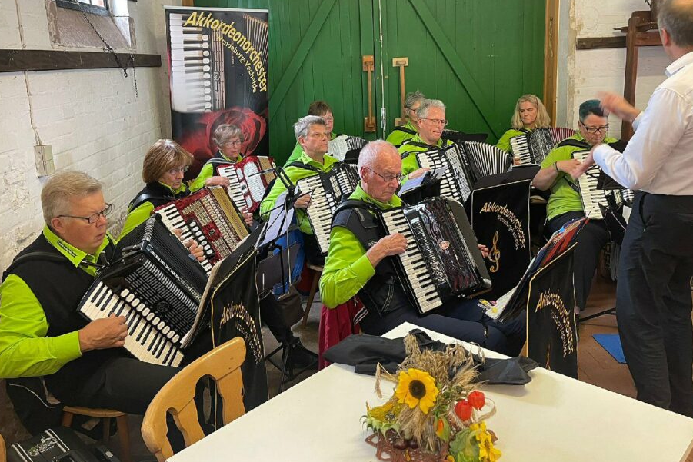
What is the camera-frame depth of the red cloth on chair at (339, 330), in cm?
252.0
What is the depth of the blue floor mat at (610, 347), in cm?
330.1
